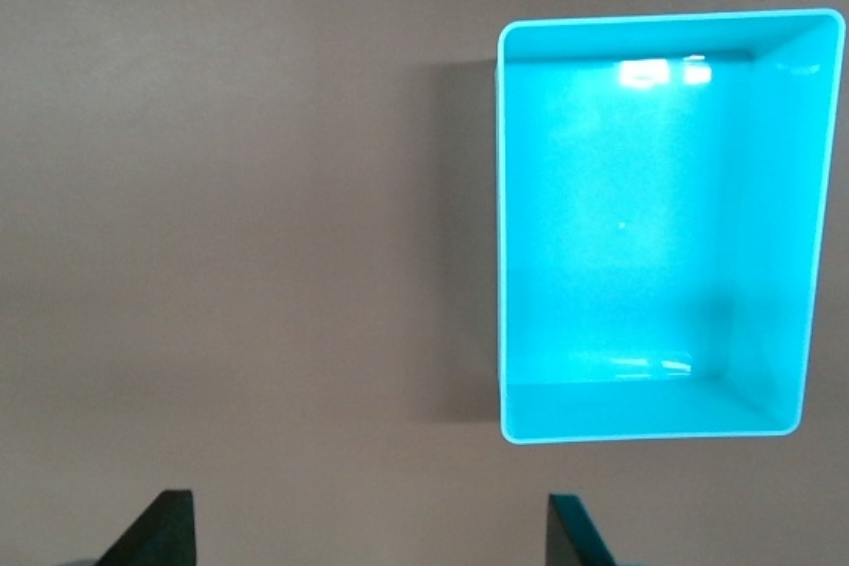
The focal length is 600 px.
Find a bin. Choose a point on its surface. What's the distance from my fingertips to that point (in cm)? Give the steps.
Where the fingertips would meet: at (376, 507), depth ≈ 16.4 cm
Bin: at (646, 426), depth ≈ 49.0 cm
Forward = object depth - fingertip depth = 49.0 - 16.4 = 32.6 cm
Right of the fingertips ≈ 19.9 cm
Down from the fingertips ≈ 5.3 cm
Straight-line distance = √(forward² + right² + down²) = √(32.6² + 19.9² + 5.3²) = 38.6 cm
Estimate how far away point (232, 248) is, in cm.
55.7
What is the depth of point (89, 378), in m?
0.587
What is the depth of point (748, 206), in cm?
52.7
